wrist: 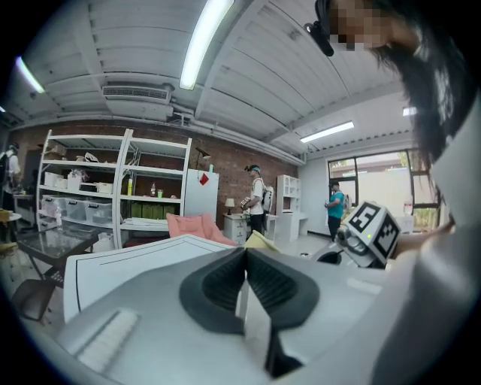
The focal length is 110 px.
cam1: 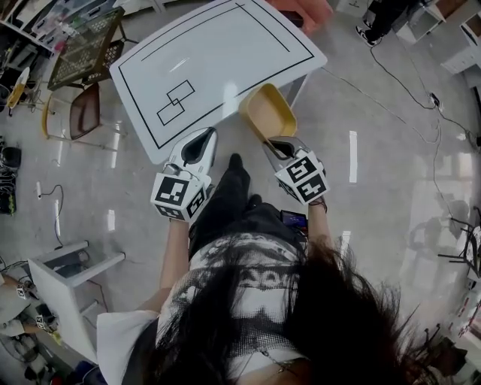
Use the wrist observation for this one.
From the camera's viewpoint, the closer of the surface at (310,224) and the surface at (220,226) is the surface at (220,226).
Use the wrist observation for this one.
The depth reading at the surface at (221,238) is 1.4 meters.
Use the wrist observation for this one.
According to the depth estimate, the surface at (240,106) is 2.0 meters from the camera.
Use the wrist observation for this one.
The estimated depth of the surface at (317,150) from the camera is 3.6 meters.
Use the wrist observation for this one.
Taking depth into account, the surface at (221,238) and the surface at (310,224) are 3.7 meters apart.
